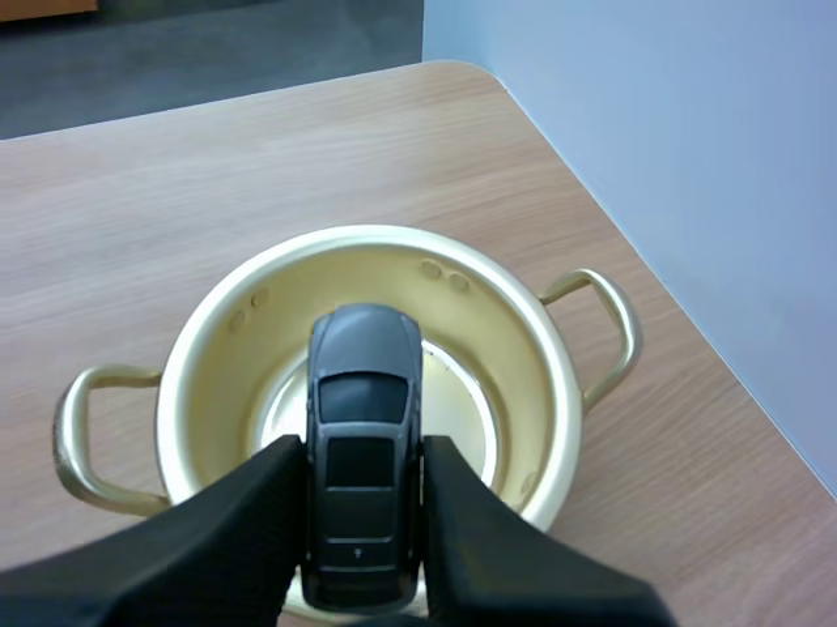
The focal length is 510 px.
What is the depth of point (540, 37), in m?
0.362
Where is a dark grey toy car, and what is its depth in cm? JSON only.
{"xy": [364, 379], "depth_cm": 10.8}
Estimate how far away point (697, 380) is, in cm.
28.4
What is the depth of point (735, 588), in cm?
23.0
